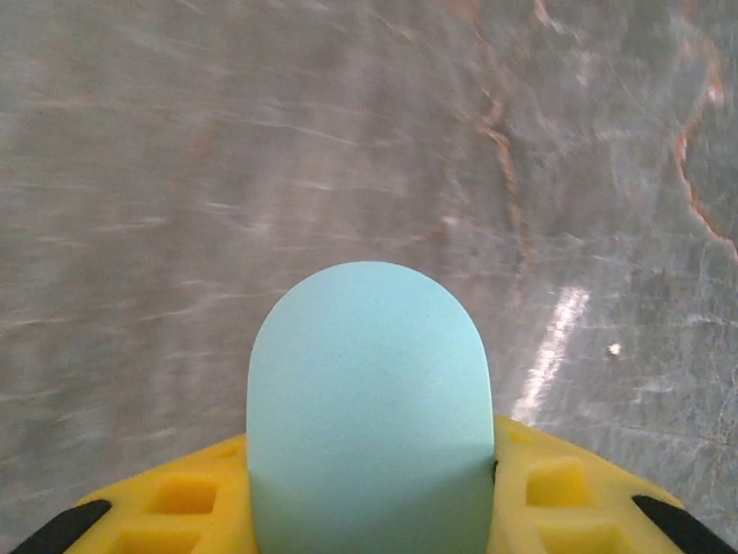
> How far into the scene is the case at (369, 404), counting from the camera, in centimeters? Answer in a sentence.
The camera is 7.2 cm from the case at (369, 404).
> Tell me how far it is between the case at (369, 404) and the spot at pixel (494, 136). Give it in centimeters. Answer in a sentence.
They're about 10.9 cm apart.
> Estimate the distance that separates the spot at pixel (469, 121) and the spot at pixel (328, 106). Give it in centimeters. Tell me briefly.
approx 4.6 cm
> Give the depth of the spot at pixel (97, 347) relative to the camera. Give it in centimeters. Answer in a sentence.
It's 13.0 cm away.
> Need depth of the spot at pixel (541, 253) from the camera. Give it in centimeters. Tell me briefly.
Depth: 14.3 cm.
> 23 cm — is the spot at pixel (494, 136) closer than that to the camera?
Yes
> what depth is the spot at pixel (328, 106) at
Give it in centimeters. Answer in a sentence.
It's 14.6 cm away.
